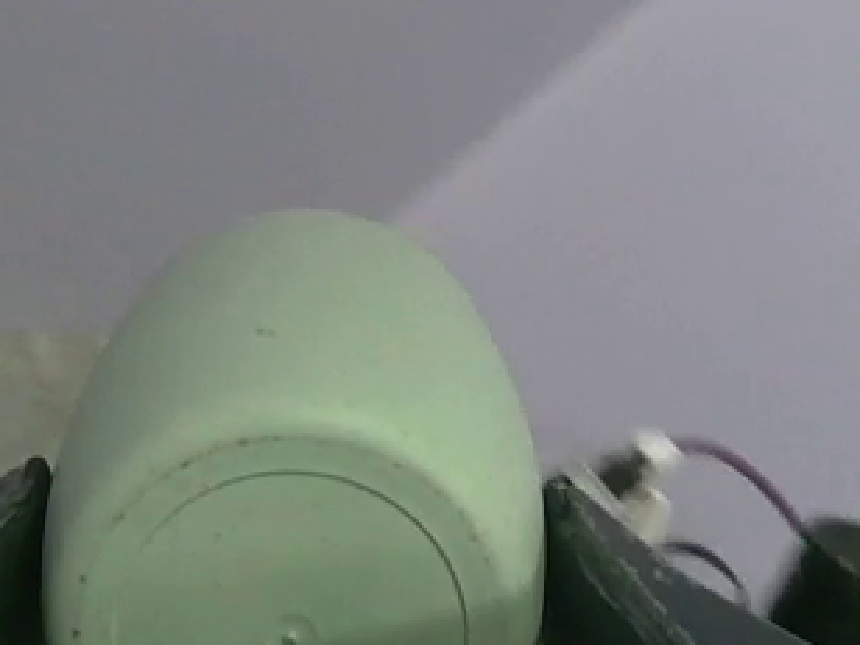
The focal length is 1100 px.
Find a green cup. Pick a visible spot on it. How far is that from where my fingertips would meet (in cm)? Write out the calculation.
Where the fingertips would meet: pixel (307, 503), depth ≈ 14.9 cm
Green cup: pixel (294, 526), depth ≈ 11.1 cm
Ahead = object depth - fingertip depth = 11.1 - 14.9 = -3.8 cm
Right of the fingertips ≈ 0.0 cm
Down from the fingertips ≈ -0.2 cm
Distance = √(ahead² + right² + down²) = √((-3.8)² + 0.0² + (-0.2)²) = 3.8 cm
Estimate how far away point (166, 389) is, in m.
0.116
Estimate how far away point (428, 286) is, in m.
0.142
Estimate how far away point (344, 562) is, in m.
0.112
